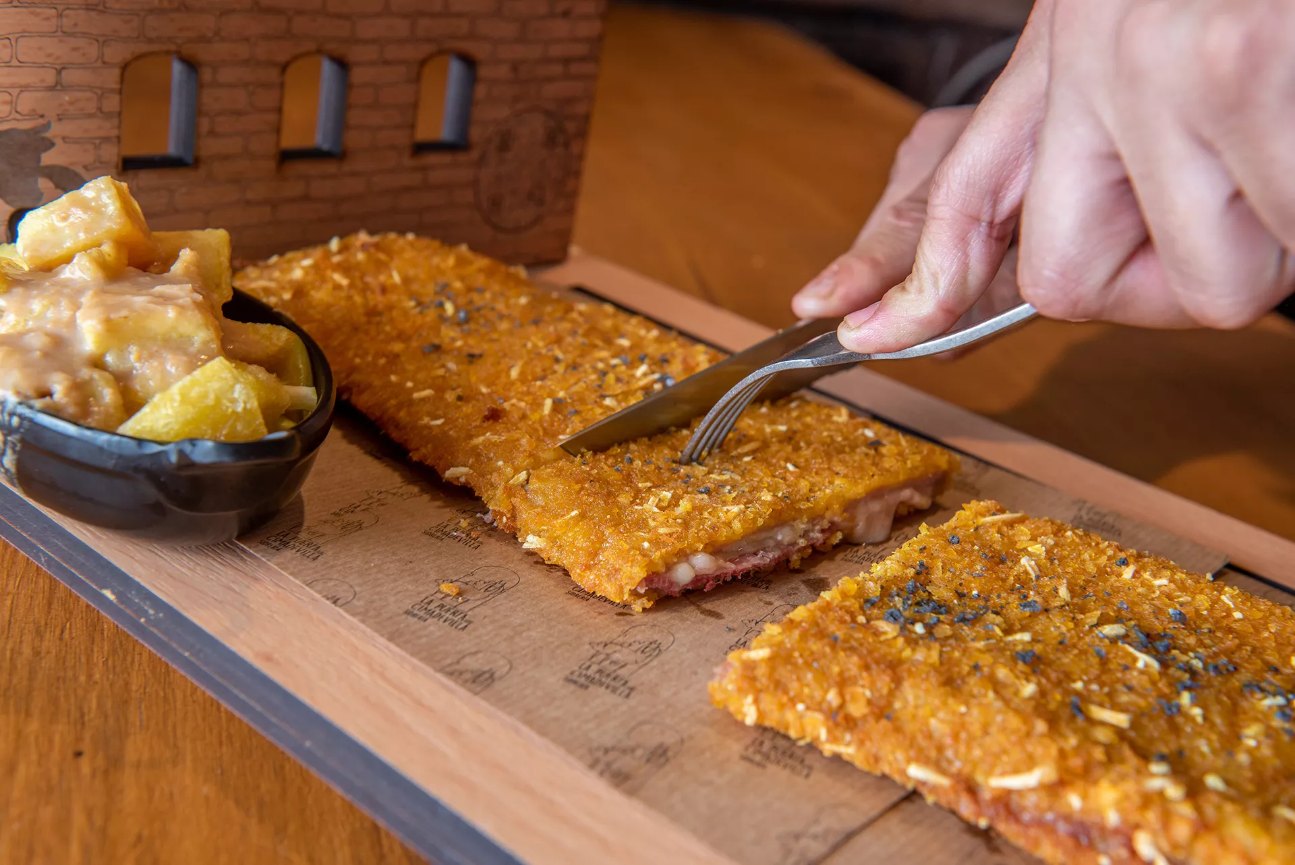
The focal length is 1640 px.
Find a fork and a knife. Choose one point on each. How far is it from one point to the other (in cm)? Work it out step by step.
Fork: pixel (823, 366), depth ≈ 44.5 cm
Knife: pixel (701, 391), depth ≈ 45.9 cm
Gap across the image ≈ 3.3 cm
Depth gap = 45.9 − 44.5 = 1.4 cm
Total distance = √(gap across the image² + depth gap²) = √(3.3² + 1.4²) = 3.6 cm
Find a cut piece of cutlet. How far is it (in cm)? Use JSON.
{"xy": [562, 380], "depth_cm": 47.4}
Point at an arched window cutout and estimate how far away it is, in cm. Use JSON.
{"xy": [158, 112], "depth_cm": 68.7}
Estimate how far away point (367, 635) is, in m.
0.382
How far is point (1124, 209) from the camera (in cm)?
36.8
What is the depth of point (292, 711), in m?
0.361
